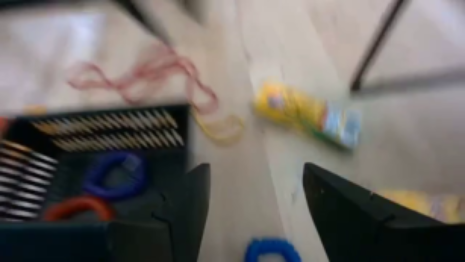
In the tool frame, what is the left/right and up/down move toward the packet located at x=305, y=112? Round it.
Right by 5 cm, up by 0 cm.
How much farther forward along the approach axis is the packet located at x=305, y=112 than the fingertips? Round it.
About 10 cm.
